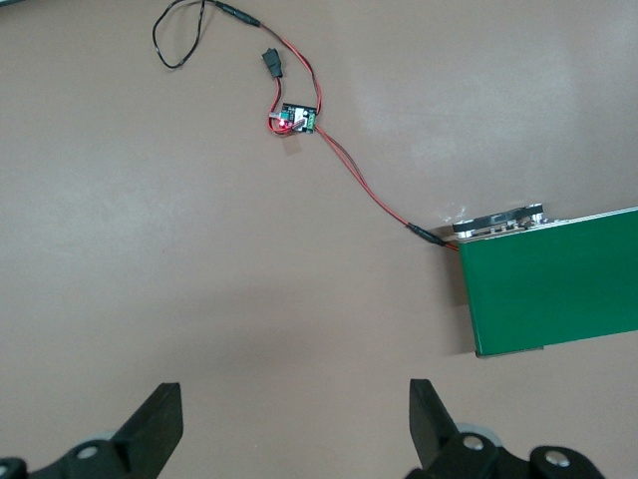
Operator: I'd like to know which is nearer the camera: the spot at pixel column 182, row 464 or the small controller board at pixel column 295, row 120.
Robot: small controller board at pixel column 295, row 120
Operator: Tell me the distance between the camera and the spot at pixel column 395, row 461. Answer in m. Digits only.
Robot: 0.590
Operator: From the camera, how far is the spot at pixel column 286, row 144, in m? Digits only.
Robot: 0.552
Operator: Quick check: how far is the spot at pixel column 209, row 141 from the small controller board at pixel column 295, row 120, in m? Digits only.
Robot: 0.130
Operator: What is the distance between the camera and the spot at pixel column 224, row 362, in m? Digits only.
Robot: 0.596
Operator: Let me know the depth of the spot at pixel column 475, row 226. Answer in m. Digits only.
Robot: 0.478
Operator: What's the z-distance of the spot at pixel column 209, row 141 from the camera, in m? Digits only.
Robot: 0.561
